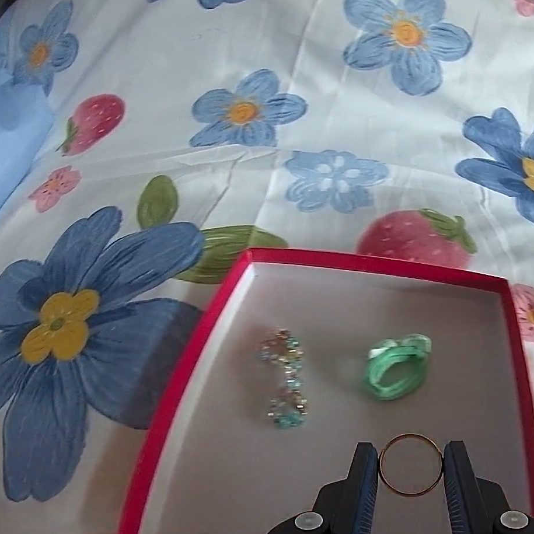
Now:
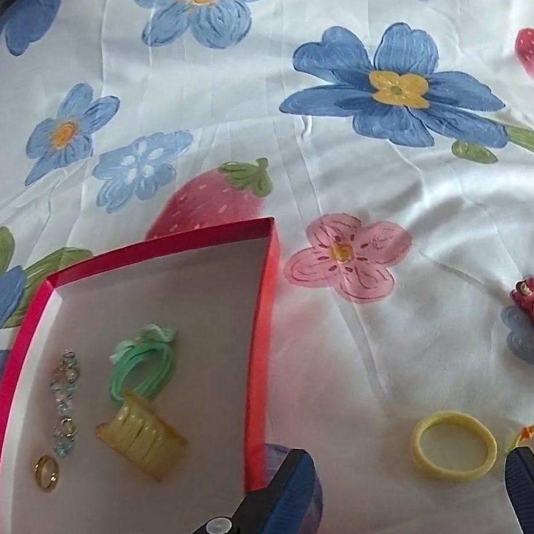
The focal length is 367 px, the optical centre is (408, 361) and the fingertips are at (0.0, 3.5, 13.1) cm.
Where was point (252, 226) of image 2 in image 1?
[486, 280]
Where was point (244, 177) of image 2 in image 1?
[448, 229]
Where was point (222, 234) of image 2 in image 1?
[456, 277]
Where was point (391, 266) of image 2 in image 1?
out of view
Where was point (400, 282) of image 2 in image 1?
out of view
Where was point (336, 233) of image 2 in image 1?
[528, 301]
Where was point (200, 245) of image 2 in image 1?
[435, 279]
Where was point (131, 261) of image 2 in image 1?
[358, 269]
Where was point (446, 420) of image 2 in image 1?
out of view
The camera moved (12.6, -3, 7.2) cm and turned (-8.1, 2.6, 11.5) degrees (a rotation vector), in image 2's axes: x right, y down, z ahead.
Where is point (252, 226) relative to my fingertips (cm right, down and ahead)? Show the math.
Match in image 1: (486, 280)
Lens distortion: too large to triangulate
Depth ≈ 19.9 cm
Right of the camera ≈ -9.6 cm
Down from the camera ≈ -8.3 cm
From the fingertips = (right, down, depth) - fingertips = (-9.6, -8.3, 19.9) - (0.0, 3.5, 13.1) = (-9.6, -11.8, 6.8) cm
Between the fingers? no
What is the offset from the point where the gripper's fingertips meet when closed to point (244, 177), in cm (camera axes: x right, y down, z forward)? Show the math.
Match in image 1: (448, 229)
Lens distortion: too large to triangulate
Depth ≈ 25.1 cm
Right of the camera ≈ -13.4 cm
Down from the camera ≈ -15.1 cm
From the fingertips = (right, down, depth) - fingertips = (-13.4, -15.1, 25.1) - (0.0, 3.5, 13.1) = (-13.4, -18.6, 12.0) cm
Between the fingers? no
